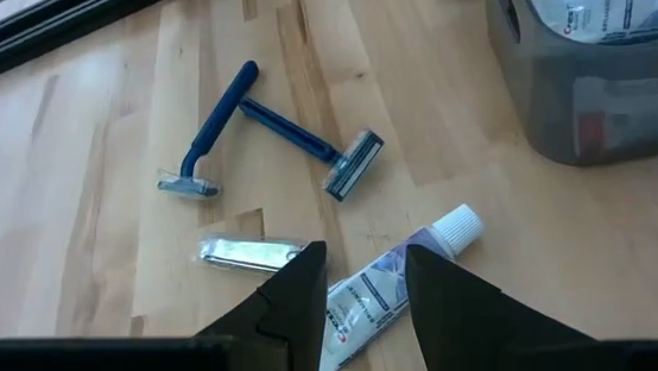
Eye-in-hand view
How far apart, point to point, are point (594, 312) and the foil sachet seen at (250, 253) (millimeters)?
Just about 157 millimeters.
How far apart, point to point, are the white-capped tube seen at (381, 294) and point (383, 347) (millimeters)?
Just about 25 millimeters.
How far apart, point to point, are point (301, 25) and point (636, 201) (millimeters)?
Just about 244 millimeters.
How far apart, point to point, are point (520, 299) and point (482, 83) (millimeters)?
Just about 122 millimeters.
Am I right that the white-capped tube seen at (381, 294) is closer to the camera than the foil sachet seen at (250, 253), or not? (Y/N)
Y
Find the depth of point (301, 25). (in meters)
Looks like 0.300 meters.
